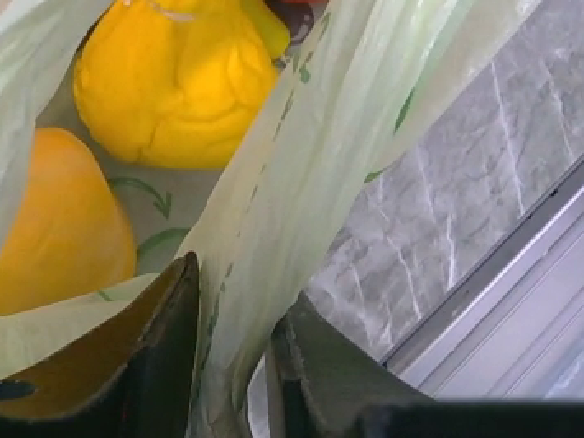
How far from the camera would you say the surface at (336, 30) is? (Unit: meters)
Looks like 0.100 meters.
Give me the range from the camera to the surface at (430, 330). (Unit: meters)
The surface at (430, 330) sits about 0.290 meters away.
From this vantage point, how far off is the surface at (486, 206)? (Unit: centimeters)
The camera is 30.2 centimeters from the surface at (486, 206).
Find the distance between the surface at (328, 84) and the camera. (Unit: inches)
About 3.9 inches.
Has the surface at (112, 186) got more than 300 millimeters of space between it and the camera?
no
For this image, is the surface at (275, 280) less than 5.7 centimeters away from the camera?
no
